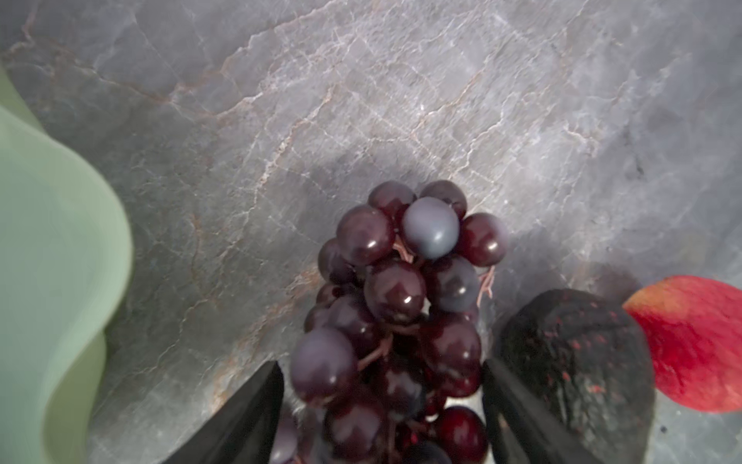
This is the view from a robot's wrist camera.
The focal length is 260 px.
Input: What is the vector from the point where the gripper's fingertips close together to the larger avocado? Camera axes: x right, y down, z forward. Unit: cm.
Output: 7.4, -1.1, 0.1
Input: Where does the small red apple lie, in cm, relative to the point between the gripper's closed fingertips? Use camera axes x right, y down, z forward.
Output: 12.7, -1.2, 1.2
